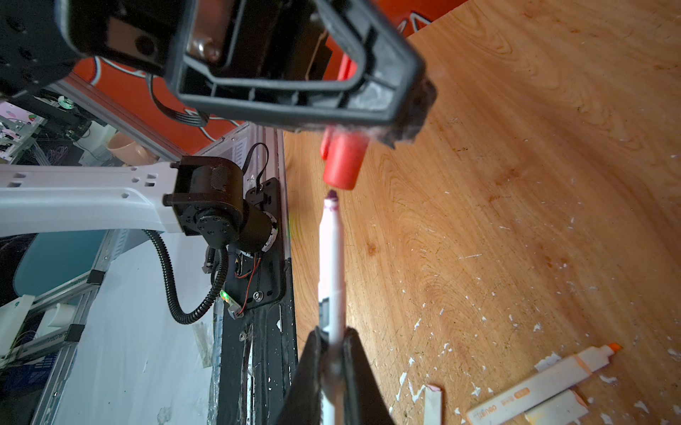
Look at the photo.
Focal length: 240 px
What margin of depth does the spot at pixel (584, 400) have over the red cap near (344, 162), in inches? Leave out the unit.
4.1
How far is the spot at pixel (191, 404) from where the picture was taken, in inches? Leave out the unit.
12.3
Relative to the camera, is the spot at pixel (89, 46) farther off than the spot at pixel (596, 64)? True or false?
false
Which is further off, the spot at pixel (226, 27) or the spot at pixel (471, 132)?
spot at pixel (471, 132)
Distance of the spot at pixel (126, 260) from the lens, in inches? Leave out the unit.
21.3
